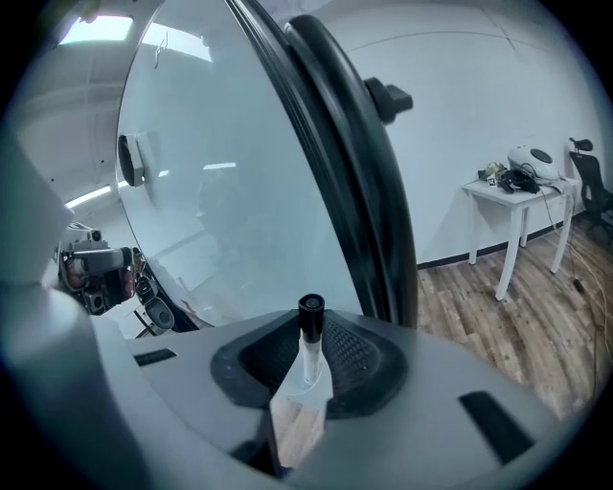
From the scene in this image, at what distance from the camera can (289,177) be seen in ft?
0.270

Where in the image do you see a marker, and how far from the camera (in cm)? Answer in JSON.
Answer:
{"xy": [310, 314], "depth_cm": 9.6}

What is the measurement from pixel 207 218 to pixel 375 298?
17.1 cm

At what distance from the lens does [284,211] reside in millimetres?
94

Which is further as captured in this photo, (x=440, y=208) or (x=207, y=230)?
(x=440, y=208)

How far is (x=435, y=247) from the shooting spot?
1.115 m

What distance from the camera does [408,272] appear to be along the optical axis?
0.229 ft

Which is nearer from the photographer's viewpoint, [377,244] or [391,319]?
[377,244]

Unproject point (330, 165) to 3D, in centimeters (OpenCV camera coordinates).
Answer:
(1.1, -3.8, 6.7)

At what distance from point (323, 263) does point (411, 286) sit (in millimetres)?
59

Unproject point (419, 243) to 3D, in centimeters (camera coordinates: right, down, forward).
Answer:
(103.8, 1.9, 117.5)

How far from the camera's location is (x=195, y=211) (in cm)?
13.5

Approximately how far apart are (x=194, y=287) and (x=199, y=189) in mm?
254

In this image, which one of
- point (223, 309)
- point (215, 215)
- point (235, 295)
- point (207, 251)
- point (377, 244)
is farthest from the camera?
point (223, 309)

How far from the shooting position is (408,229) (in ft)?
0.201

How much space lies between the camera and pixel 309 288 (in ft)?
0.387

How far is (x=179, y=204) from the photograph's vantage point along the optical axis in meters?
0.146

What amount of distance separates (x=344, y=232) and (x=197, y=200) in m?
0.148
